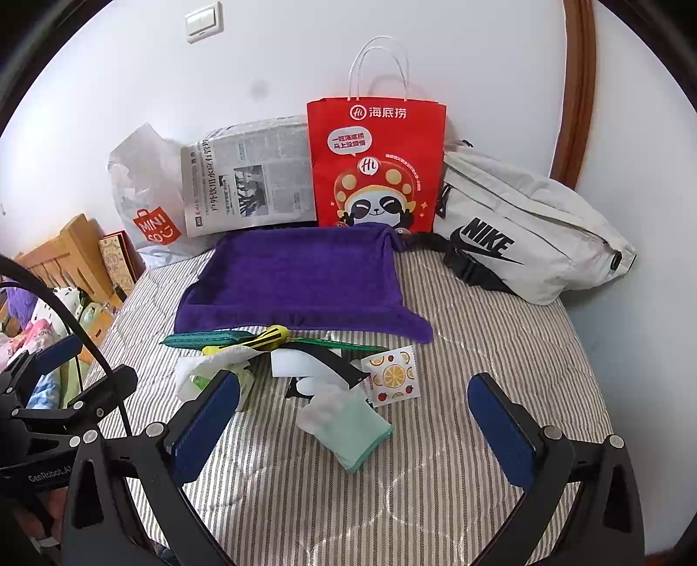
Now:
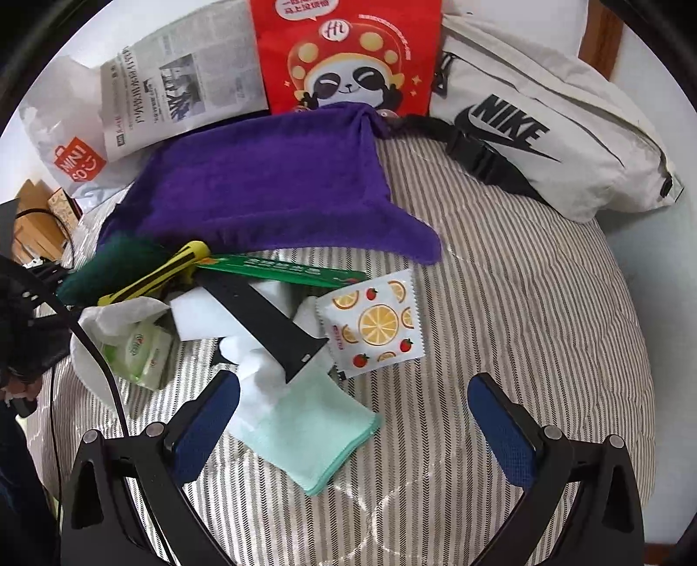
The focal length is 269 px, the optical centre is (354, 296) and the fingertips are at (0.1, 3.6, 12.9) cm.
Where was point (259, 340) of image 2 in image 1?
[335, 375]
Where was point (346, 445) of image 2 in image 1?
[373, 440]
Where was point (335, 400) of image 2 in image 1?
[368, 414]
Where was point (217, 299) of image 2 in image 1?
[306, 352]
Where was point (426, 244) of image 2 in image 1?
[424, 331]
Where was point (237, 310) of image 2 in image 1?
[320, 357]
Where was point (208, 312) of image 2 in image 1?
[298, 359]
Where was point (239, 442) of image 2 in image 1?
[304, 441]
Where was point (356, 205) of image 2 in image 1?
[379, 307]
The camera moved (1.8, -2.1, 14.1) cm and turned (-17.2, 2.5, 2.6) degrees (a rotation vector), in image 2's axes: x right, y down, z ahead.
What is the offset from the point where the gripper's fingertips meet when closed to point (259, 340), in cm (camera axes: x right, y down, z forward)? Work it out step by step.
Match in image 1: (335, 375)
Lens distortion: small
Corrected for the turn = (335, 375) rotated by (17.2, -2.5, -2.6) degrees = (326, 293)
Shift in x = 326 − 259 = 67 px
Pixels from centre = 326 − 354 = -28 px
Depth = (focal length × move right − pixels from centre × move ahead) ÷ shift = (269 × 1.8 − (-28) × 14.1) ÷ 67 = (484.2 − (-394.8)) ÷ 67 = 879 ÷ 67 = 13.1 cm
Right of the camera ≈ -4.9 cm
Down from the camera ≈ 2.3 cm
Offset = (right, down, depth) − fingertips = (-4.9, 2.3, 13.1) − (0.1, 3.6, 12.9) = (-5.0, -1.3, 0.2) cm
Would the fingertips close on that exact spot? maybe
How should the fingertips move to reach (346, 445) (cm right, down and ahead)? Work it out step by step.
Match in image 1: (373, 440)
Lens distortion: too large to triangulate
Depth by eye ≈ 14.3 cm
Right of the camera ≈ -0.5 cm
Down from the camera ≈ 8.9 cm
Offset = (right, down, depth) − fingertips = (-0.5, 8.9, 14.3) − (0.1, 3.6, 12.9) = (-0.6, 5.3, 1.4) cm
Would the fingertips close on that exact spot? no
